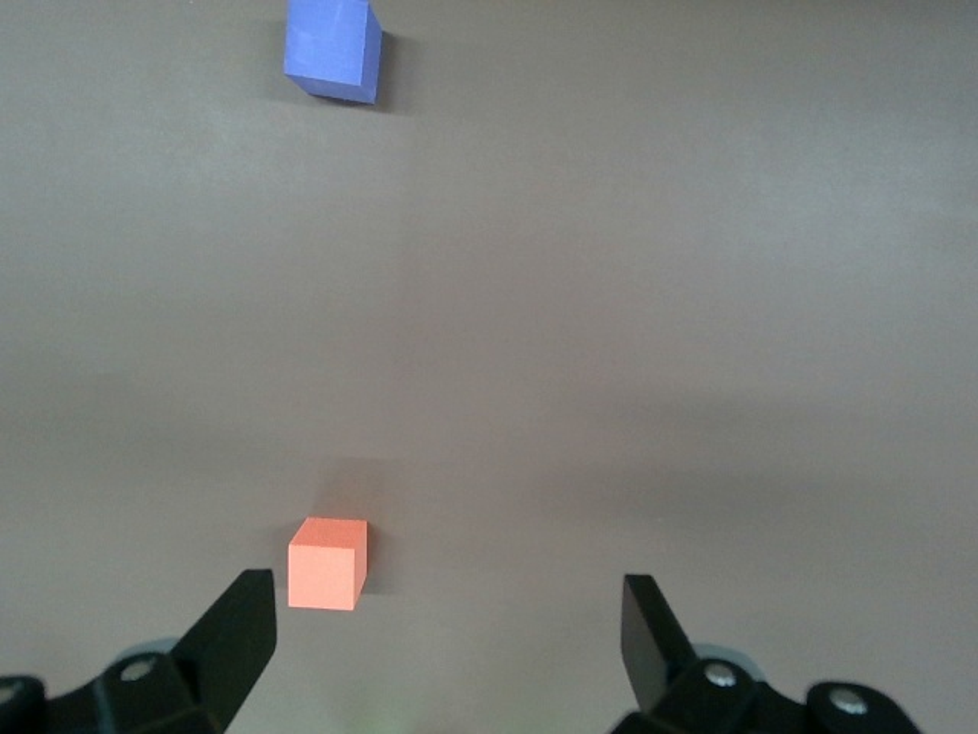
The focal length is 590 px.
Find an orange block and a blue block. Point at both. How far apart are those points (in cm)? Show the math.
Orange block: pixel (327, 549), depth ≈ 53.7 cm
Blue block: pixel (330, 34), depth ≈ 44.5 cm
Offset in the image plane ≈ 41.9 cm
Depth offset = 53.7 − 44.5 = 9.2 cm
Straight-line distance = √(offset in the image plane² + depth offset²) = √(41.9² + 9.2²) = 42.9 cm
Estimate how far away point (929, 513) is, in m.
0.595
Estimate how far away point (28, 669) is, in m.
0.617
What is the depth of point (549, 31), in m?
0.502
